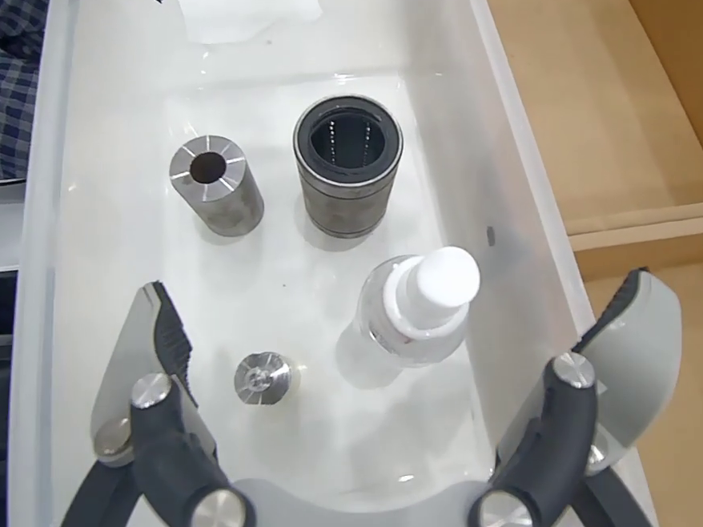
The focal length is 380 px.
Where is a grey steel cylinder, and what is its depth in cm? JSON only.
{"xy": [216, 186], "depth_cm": 18.9}
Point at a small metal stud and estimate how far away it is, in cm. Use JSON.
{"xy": [267, 379], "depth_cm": 16.6}
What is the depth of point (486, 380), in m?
0.215
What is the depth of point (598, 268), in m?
0.214
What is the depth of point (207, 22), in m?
0.216
